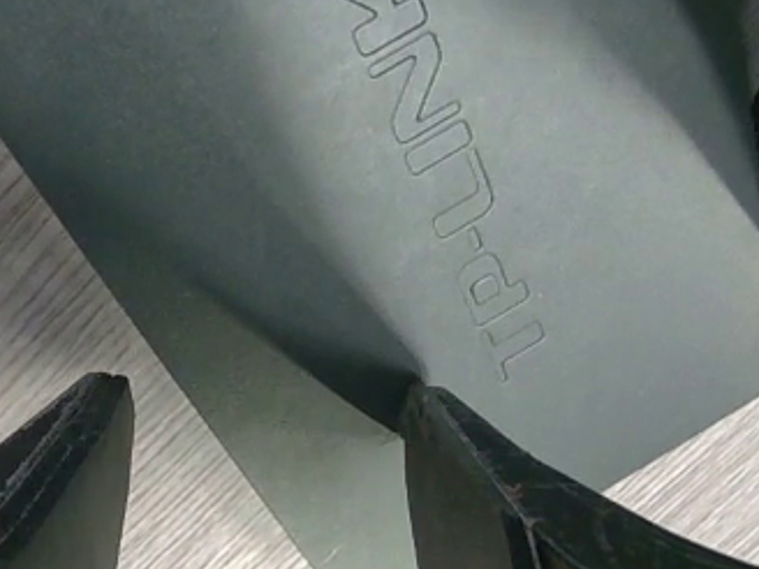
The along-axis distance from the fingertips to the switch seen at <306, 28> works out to 0.7 in.
